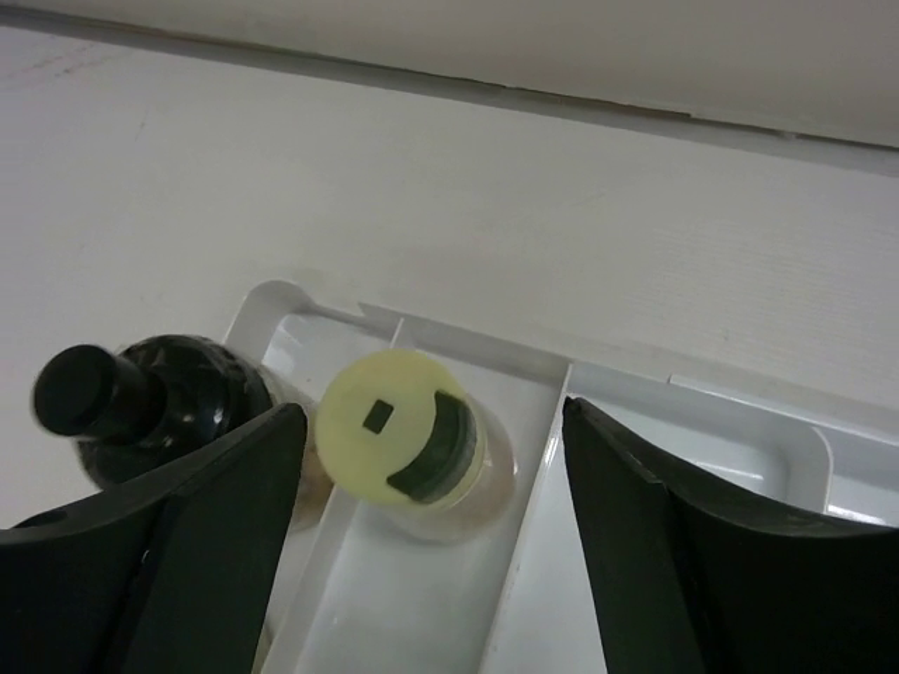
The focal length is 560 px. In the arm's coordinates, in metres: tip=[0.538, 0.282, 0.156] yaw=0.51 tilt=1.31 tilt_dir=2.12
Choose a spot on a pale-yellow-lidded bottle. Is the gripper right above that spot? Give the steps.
Pale-yellow-lidded bottle: at (403, 438)
Going straight down, the gripper lands at: (438, 422)
Gap right in the image ≈ -0.010 m
Gap up in the image ≈ -0.005 m
Image right, in the arm's axes = (cos(yaw), sin(yaw)) = (cos(0.51), sin(0.51)) = (0.873, 0.488)
Image up, in the arm's axes = (-sin(yaw), cos(yaw)) = (-0.488, 0.873)
Move = gap right × image right + gap up × image up = -0.010 × (0.873, 0.488) + (-0.005) × (-0.488, 0.873) = (-0.006, -0.009) m
Target = tip + move = (0.538, 0.282) + (-0.006, -0.009) = (0.532, 0.273) m
Distance to move = √((-0.006)² + (-0.009)²) = 0.011 m
Lined up (within 0.02 m)? 0.011 < 0.02, so yes
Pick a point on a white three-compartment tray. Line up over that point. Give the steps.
White three-compartment tray: at (372, 600)
Going straight down, the gripper lands at: (438, 422)
Gap right in the image ≈ -0.048 m
Gap up in the image ≈ -0.047 m
Image right, in the arm's axes = (cos(yaw), sin(yaw)) = (cos(0.51), sin(0.51)) = (0.873, 0.488)
Image up, in the arm's axes = (-sin(yaw), cos(yaw)) = (-0.488, 0.873)
Move = gap right × image right + gap up × image up = -0.048 × (0.873, 0.488) + (-0.047) × (-0.488, 0.873) = (-0.019, -0.064) m
Target = tip + move = (0.538, 0.282) + (-0.019, -0.064) = (0.519, 0.218) m
Distance to move = √((-0.019)² + (-0.064)²) = 0.067 m
Lined up before the move (within 0.02 m)? 0.067 ≥ 0.02, so no
